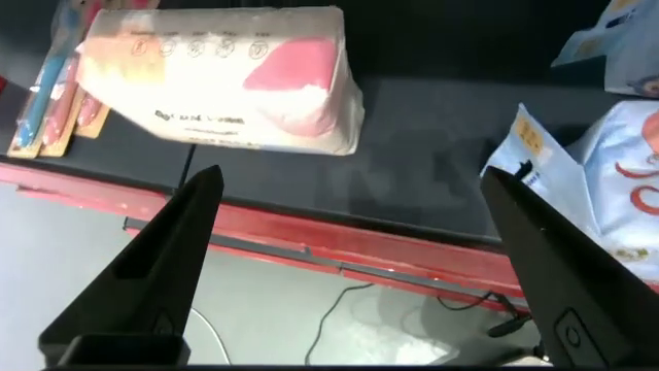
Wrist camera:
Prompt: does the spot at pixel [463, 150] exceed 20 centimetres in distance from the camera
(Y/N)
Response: Y.

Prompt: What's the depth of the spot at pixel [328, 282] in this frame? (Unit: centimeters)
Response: 119.7

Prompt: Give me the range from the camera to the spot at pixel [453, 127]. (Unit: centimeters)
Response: 27.6

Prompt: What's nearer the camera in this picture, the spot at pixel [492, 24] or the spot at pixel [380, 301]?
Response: spot at pixel [492, 24]

